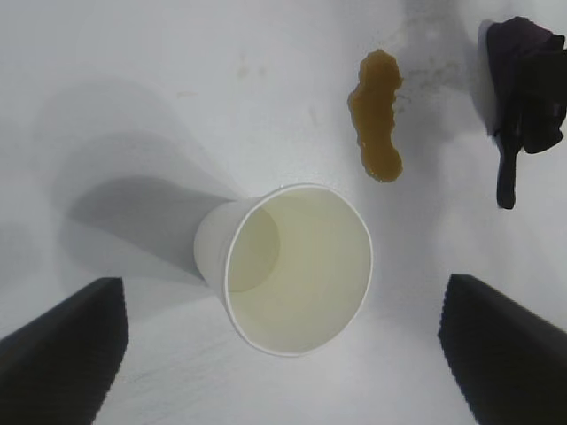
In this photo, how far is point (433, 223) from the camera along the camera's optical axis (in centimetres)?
31.2

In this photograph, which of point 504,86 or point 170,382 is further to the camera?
point 504,86

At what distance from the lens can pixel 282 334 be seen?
189 millimetres

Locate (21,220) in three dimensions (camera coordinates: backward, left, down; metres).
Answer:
(-0.198, 0.115, 0.008)

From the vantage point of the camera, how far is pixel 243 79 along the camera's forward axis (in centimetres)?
24.5

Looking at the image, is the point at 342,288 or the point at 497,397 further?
the point at 342,288

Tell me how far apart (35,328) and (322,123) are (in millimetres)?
203

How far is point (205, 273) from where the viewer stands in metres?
0.209

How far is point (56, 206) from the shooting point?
0.671 ft

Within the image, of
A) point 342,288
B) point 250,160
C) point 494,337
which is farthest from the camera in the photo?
point 250,160

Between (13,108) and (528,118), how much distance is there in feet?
0.970

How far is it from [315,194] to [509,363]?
111mm

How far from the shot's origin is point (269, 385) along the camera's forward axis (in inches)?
10.09

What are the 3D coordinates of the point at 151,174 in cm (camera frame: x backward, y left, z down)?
(-22.4, 6.7, -1.3)

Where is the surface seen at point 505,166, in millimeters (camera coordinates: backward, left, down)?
(-330, -155, -24)

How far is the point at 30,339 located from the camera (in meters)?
0.087

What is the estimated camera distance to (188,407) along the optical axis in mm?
234

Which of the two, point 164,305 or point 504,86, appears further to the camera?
point 504,86

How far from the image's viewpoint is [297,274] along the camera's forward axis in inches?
9.32

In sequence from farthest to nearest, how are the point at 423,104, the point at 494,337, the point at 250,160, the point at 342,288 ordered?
the point at 423,104 → the point at 250,160 → the point at 342,288 → the point at 494,337

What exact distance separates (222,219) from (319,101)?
10.9 centimetres

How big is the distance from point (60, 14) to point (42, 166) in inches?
2.65

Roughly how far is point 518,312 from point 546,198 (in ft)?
1.031
